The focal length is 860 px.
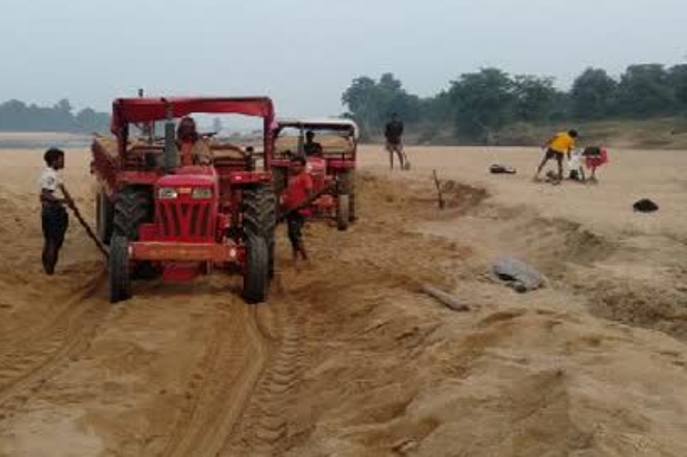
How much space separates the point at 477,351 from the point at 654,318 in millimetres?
2455

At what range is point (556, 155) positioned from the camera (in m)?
21.2

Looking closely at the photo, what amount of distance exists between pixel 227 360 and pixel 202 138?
184 inches

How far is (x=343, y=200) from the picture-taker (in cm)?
1542

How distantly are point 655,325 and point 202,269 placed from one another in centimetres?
490

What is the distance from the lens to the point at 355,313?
8.25 metres

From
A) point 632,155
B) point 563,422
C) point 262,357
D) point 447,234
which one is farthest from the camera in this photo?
point 632,155

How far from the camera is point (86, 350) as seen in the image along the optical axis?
6940 mm

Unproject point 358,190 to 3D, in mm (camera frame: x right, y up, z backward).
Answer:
(343, 935, -21569)

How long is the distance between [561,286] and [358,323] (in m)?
2.56

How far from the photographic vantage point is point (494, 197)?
698 inches

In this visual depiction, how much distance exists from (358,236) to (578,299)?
5.89m

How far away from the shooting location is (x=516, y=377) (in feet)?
16.7

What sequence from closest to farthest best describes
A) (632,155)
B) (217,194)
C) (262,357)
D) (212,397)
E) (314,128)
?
(212,397)
(262,357)
(217,194)
(314,128)
(632,155)

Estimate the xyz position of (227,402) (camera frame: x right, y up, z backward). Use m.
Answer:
(-0.81, -1.21, -5.97)

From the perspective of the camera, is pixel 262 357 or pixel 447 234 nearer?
pixel 262 357

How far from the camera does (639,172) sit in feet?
80.7

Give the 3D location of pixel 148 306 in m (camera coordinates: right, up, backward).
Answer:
(-1.92, -0.77, -8.36)

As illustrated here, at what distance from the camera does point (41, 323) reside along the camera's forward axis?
808 cm

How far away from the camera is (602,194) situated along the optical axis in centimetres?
1767

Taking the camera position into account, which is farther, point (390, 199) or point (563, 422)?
point (390, 199)

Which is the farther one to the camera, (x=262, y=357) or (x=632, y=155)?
(x=632, y=155)

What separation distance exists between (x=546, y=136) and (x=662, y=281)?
152 ft
